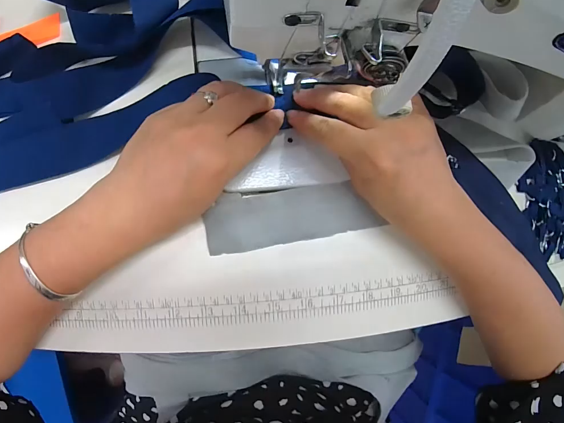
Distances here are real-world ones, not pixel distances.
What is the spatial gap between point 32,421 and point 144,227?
188 mm

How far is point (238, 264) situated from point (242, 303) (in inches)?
1.21

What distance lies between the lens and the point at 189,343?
25.2 centimetres

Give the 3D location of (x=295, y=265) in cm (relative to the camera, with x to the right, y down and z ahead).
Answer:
(1.1, 4.0, 26.5)

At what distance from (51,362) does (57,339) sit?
1.037 ft

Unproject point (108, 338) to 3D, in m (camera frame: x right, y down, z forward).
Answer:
(-0.136, 0.103, 0.242)

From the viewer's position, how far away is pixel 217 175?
8.16 inches

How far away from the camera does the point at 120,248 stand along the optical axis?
0.209 meters

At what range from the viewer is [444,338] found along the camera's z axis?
0.681 m

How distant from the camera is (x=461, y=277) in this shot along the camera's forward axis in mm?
250

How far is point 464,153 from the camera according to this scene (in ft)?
0.938

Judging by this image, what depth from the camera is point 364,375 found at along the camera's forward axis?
0.397 meters

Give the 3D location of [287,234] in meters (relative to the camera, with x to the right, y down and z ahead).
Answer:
(0.004, 0.017, 0.265)

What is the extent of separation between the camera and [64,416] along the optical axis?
433 millimetres

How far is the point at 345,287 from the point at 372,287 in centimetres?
2.3

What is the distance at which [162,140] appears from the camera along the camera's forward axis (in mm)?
199
